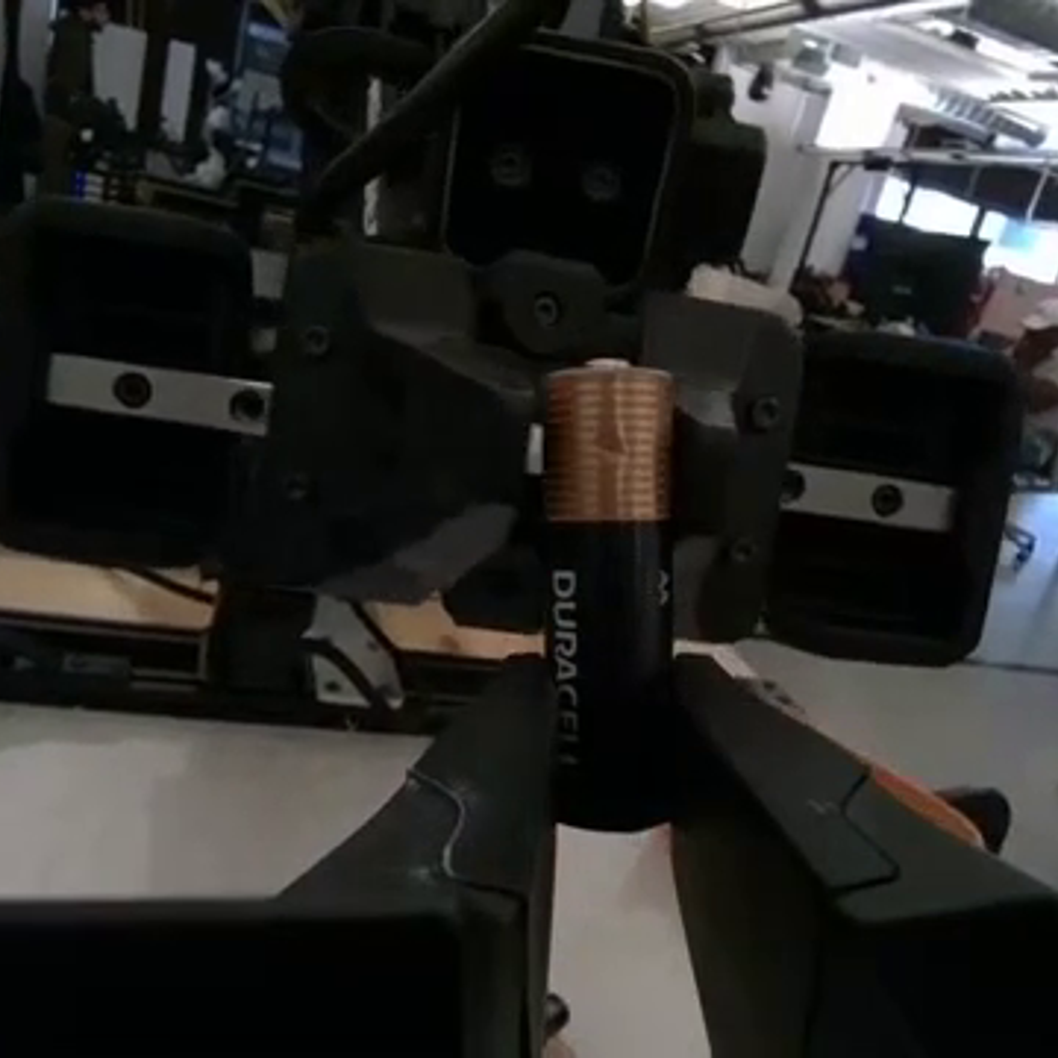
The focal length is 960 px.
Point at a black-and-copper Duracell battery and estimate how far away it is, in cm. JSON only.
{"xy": [606, 398], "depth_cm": 9.6}
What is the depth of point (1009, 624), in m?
3.794
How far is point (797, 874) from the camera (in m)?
0.062
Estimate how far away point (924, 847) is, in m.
0.063
